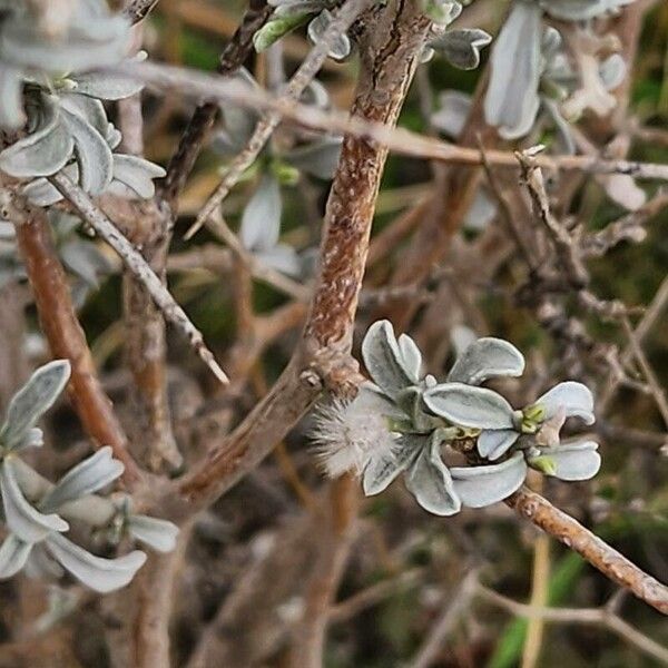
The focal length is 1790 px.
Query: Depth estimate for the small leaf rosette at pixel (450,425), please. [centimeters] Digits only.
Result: 24.4
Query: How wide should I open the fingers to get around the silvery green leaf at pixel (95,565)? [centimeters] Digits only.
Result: 0.5
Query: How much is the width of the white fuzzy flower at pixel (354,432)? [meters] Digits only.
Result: 0.013
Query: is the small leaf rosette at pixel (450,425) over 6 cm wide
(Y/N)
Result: N
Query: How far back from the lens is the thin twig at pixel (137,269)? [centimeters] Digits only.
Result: 24.8
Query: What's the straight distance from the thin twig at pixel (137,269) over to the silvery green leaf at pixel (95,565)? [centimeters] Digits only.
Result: 5.4
